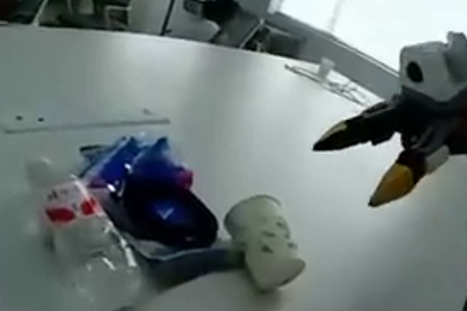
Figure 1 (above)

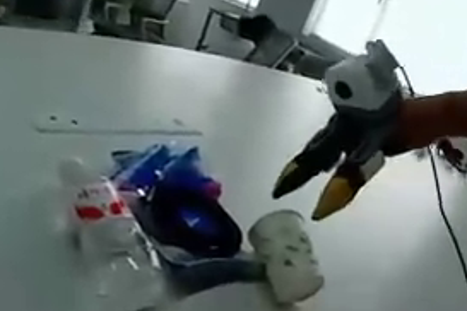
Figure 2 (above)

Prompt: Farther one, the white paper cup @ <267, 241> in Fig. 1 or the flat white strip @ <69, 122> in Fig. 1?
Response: The flat white strip

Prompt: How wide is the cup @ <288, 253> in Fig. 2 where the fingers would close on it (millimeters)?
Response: 57 mm

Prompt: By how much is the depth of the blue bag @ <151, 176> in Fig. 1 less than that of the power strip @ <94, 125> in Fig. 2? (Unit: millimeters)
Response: 132 mm

